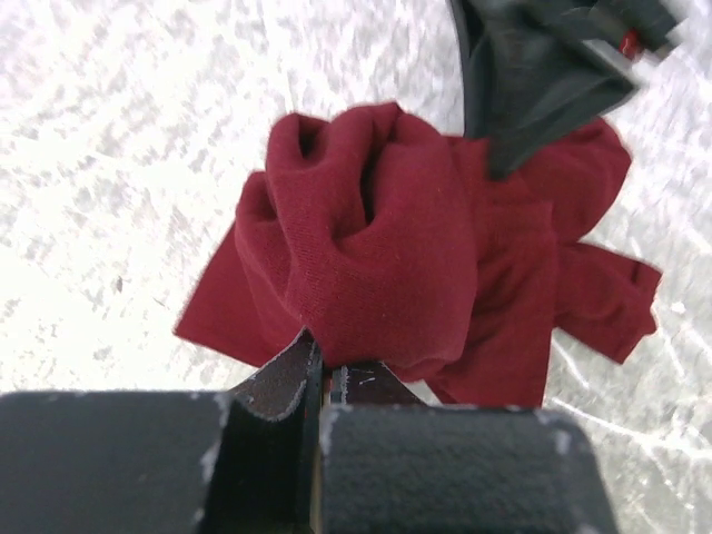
distance from camera to the surface at 342,41?

35.1 centimeters

distance from camera to the surface at 404,397?

7.9 centimeters

distance from camera to the surface at 334,231?

12.8 centimeters

distance from camera to the surface at 386,343?

11.7 centimeters

distance from camera to the surface at 150,31?

36.4 centimeters

distance from camera to the surface at 112,174?

33.5 centimeters

